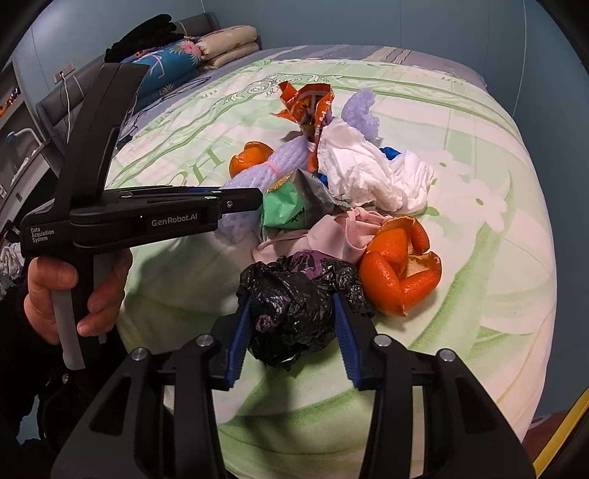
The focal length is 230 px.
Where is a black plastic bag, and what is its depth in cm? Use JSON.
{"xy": [291, 292], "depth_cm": 10.4}
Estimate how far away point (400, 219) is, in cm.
13.7
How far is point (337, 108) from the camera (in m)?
0.328
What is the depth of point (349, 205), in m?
0.146
